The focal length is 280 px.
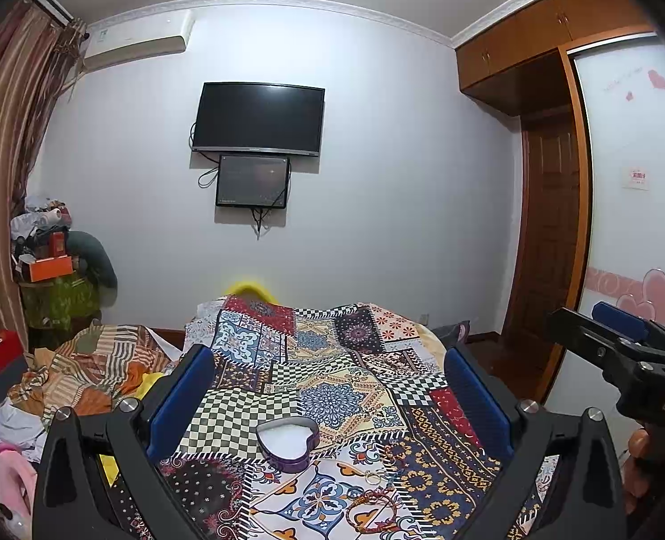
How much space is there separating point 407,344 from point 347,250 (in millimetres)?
911

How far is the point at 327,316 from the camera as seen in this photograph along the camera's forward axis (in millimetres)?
1020

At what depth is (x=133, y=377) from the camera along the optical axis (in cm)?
70.4

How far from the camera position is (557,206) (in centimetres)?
148.4

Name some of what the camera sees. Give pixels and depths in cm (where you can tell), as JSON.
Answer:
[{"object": "red braided bracelet", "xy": [371, 513]}, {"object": "purple heart-shaped box", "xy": [287, 444], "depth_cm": 35.4}, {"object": "wardrobe", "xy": [619, 204]}, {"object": "patchwork cloth", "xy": [337, 379], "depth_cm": 56.1}, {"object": "small ring", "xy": [375, 476]}, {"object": "cluttered stand", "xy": [56, 267]}]

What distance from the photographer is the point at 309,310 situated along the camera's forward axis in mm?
1028

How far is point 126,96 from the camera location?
1.12 metres

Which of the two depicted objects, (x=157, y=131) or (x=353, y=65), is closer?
(x=157, y=131)

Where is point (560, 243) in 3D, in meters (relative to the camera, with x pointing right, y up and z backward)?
(1.648, 0.190, -1.478)

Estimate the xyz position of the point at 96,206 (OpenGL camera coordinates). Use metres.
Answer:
(-1.472, 0.395, -1.213)

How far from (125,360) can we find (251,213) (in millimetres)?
1027

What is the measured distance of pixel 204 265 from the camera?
147.8 cm

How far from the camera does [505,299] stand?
6.665 ft

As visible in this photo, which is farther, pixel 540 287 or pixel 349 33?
pixel 540 287

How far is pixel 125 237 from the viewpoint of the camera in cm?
131.3

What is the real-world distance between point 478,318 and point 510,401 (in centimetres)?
233.8

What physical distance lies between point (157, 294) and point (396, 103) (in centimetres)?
195.1

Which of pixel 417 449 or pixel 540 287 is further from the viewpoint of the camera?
pixel 540 287
